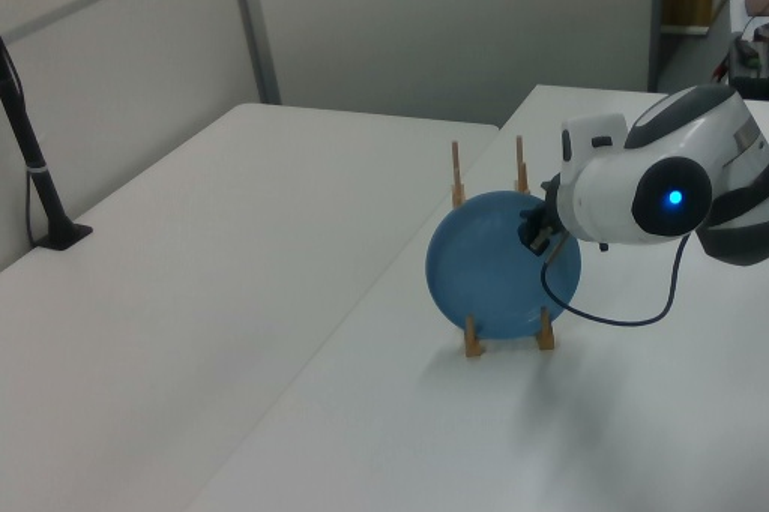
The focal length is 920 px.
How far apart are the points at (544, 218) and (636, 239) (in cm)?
21.5
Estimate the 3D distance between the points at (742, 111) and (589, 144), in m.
0.15
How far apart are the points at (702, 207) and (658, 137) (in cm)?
8.2
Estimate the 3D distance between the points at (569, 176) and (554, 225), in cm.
9.7
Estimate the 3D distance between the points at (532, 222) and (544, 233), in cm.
5.5
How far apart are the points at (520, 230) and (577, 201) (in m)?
0.18
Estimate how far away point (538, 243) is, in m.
1.03
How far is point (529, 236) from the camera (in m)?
1.03
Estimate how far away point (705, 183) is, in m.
0.79
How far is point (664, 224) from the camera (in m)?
0.79
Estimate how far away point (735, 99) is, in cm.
83.4
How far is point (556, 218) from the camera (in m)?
0.98
